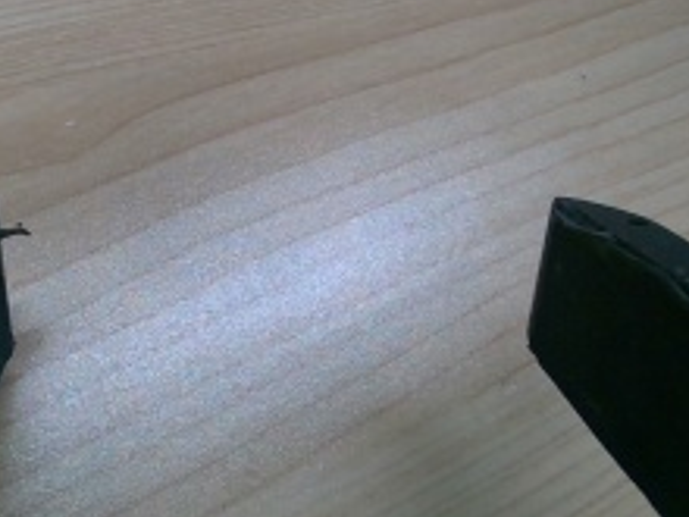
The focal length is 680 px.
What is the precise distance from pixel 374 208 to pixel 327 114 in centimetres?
2.4

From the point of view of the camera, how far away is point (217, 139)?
132 millimetres

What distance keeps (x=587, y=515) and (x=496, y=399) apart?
0.02 meters

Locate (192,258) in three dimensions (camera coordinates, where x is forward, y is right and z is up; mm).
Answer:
(118, -27, 0)

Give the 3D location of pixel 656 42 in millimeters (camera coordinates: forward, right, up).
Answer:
(188, 79, 56)

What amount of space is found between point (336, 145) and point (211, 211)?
3.1cm

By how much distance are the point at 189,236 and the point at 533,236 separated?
0.230ft

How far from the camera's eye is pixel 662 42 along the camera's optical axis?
18.9 cm

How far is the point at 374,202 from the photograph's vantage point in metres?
0.14

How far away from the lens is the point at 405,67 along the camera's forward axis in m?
0.16

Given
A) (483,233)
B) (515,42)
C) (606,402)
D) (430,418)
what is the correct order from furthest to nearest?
(515,42)
(483,233)
(430,418)
(606,402)

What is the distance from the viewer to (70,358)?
0.10m

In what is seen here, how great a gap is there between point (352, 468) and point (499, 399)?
0.03m

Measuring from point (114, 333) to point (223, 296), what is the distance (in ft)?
0.07

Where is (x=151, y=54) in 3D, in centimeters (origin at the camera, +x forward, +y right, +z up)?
(13.6, -4.0, 4.2)

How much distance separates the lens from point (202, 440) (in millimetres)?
105

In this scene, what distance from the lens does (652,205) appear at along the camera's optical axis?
6.29 inches

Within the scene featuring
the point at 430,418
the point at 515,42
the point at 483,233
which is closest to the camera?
the point at 430,418

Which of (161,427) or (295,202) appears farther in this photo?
(295,202)

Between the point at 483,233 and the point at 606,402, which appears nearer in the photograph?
the point at 606,402

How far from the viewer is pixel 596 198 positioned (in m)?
0.16

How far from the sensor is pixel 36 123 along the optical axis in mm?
120

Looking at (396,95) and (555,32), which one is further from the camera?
(555,32)
